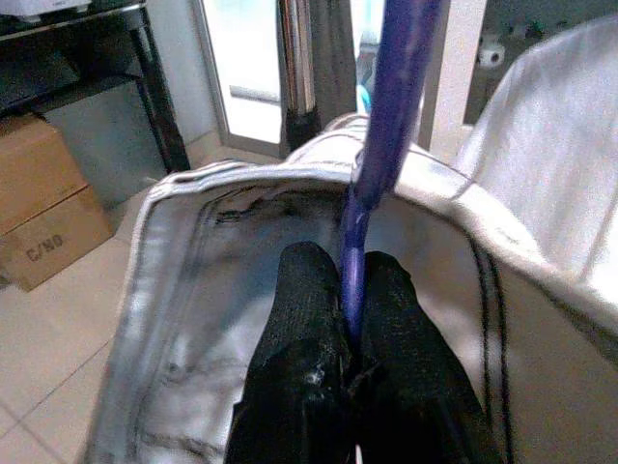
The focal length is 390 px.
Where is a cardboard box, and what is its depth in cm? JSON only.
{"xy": [59, 236], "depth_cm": 114.5}
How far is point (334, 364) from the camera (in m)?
0.06
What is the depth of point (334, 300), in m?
0.07
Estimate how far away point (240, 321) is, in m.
0.13
